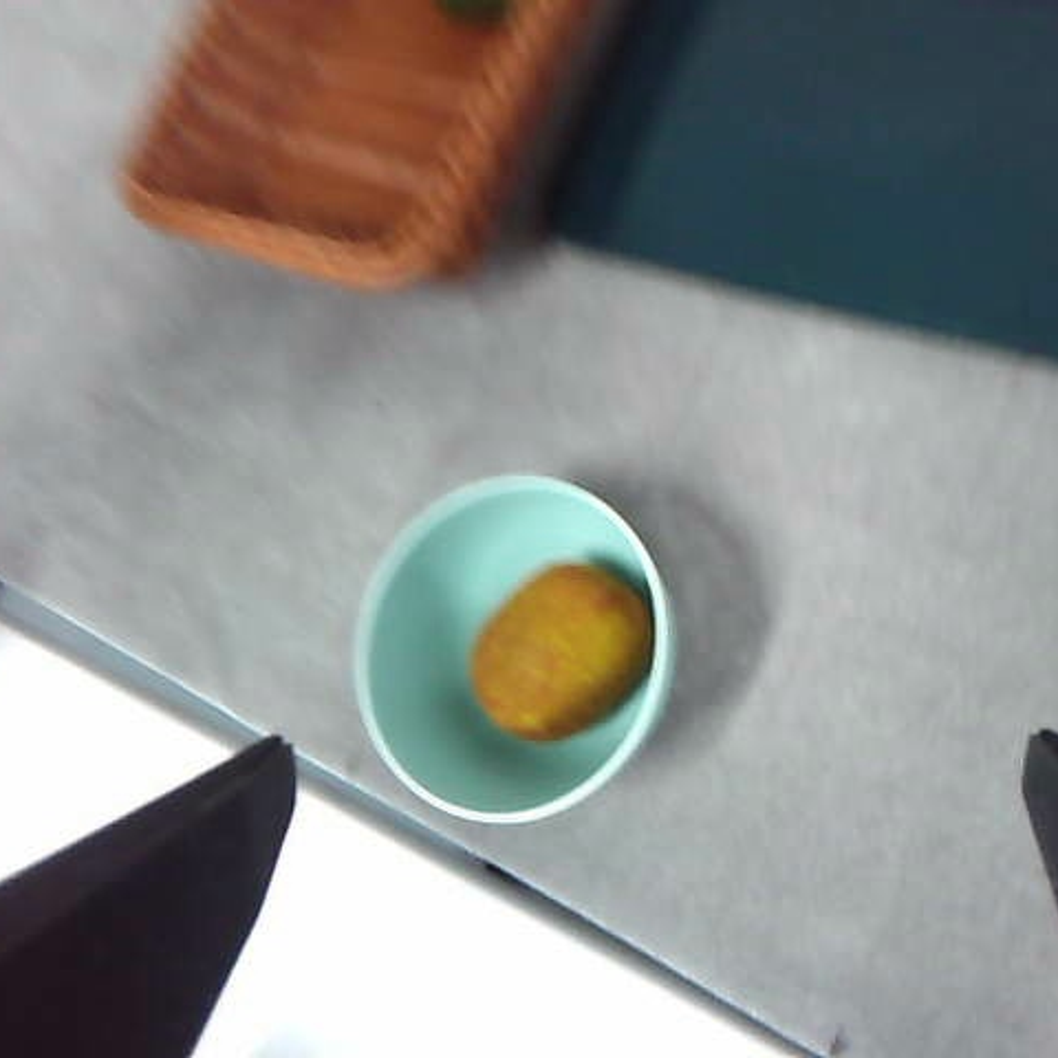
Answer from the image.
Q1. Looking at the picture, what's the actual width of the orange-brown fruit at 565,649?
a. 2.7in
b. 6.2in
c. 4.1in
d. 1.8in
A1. a.

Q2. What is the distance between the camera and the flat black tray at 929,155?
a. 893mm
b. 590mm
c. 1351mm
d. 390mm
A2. d.

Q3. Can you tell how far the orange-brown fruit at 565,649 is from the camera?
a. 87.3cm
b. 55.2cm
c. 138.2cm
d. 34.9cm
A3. d.

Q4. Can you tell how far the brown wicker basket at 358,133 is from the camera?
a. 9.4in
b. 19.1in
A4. b.

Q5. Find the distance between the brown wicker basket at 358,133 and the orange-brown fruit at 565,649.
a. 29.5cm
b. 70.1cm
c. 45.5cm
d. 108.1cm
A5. a.

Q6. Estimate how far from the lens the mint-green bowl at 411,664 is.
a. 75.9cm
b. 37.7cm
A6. b.

